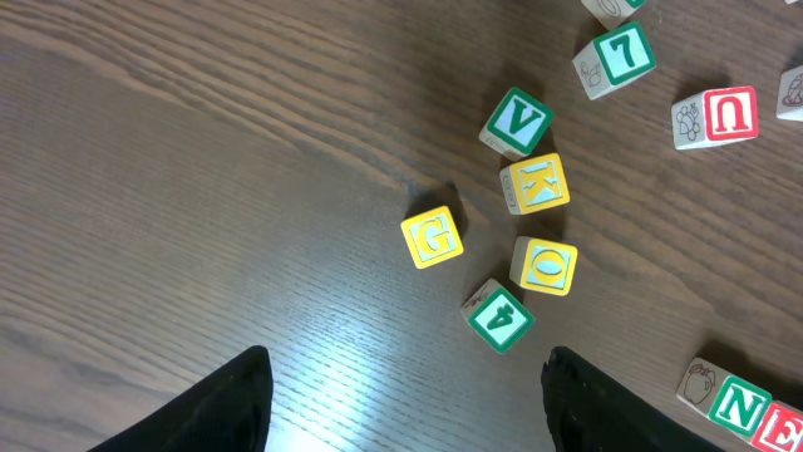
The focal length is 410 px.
1. is the green-faced cube at 499,319 left of the jaws
Yes or no?
No
2. What distance separates the green-faced cube at 499,319 from the camera, in centimeters? Digits only.
24.1
